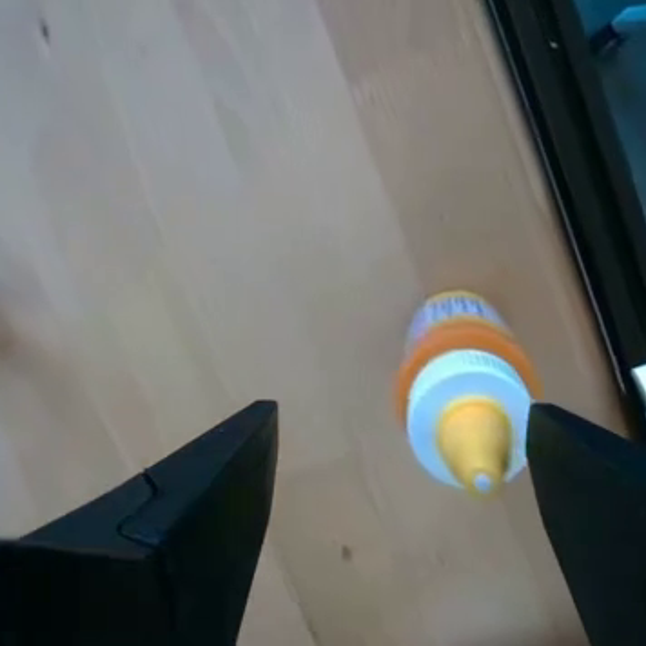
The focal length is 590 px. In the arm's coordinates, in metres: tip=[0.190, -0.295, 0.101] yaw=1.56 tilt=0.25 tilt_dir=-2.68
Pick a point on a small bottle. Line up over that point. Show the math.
Small bottle: pixel (465, 409)
Where the gripper would land: (403, 404)
Gap right in the image ≈ 0.012 m
Gap up in the image ≈ 0.001 m
Image right, in the arm's axes = (cos(yaw), sin(yaw)) = (cos(1.56), sin(1.56)) = (0.011, 1.000)
Image up, in the arm's axes = (-sin(yaw), cos(yaw)) = (-1.000, 0.011)
Move = gap right * image right + gap up * image up = 0.012 * (0.011, 1.000) + 0.001 * (-1.000, 0.011) = (-0.001, 0.012) m
Target = tip + move = (0.190, -0.295) + (-0.001, 0.012) = (0.189, -0.283) m
Distance to move = sqrt((-0.001)^2 + 0.012^2) = 0.012 m
Lined up before the move (within 0.02 m)? 0.012 < 0.02, so yes
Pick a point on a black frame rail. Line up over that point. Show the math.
Black frame rail: pixel (587, 229)
Where the gripper would land: (403, 404)
Gap right in the image ≈ 0.060 m
Gap up in the image ≈ 0.041 m
Image right, in the arm's axes = (cos(yaw), sin(yaw)) = (cos(1.56), sin(1.56)) = (0.011, 1.000)
Image up, in the arm's axes = (-sin(yaw), cos(yaw)) = (-1.000, 0.011)
Move = gap right * image right + gap up * image up = 0.060 * (0.011, 1.000) + 0.041 * (-1.000, 0.011) = (-0.040, 0.060) m
Target = tip + move = (0.190, -0.295) + (-0.040, 0.060) = (0.150, -0.235) m
Distance to move = sqrt((-0.040)^2 + 0.060^2) = 0.072 m
Lined up before the move (within 0.02 m)? 0.072 >= 0.02, so no
